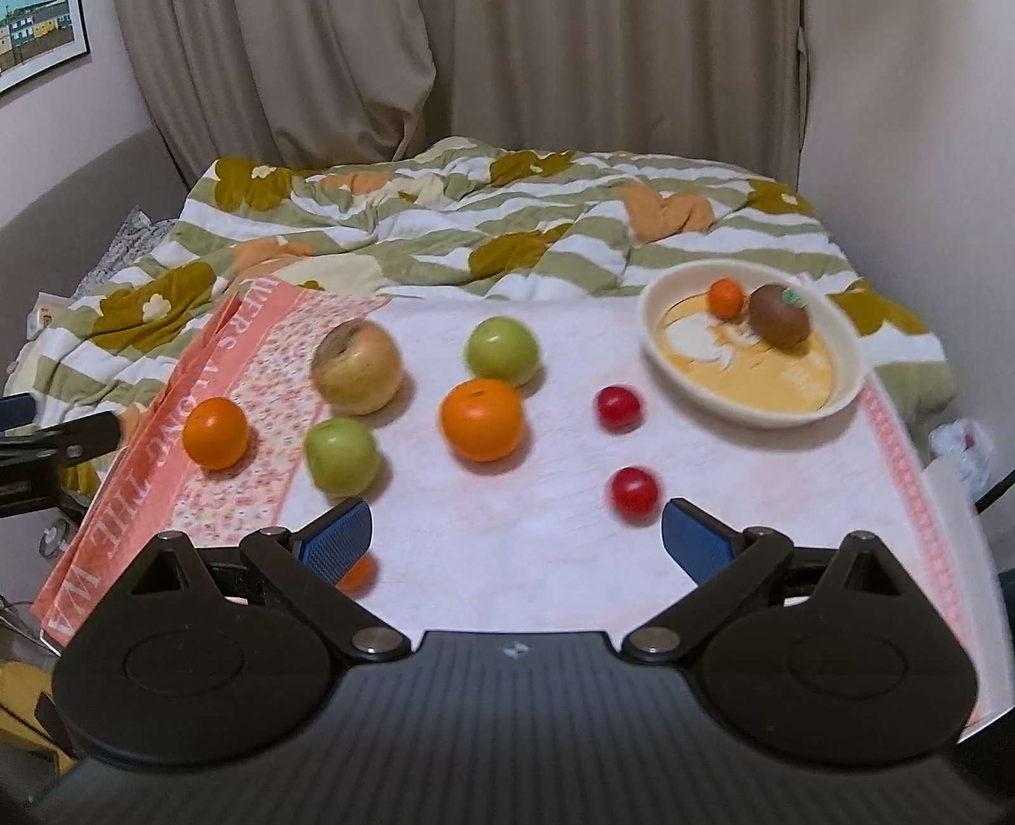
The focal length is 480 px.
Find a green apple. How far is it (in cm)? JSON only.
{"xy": [502, 348], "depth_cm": 33.7}
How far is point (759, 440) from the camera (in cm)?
30.8
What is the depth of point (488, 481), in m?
0.309
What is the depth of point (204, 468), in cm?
33.0
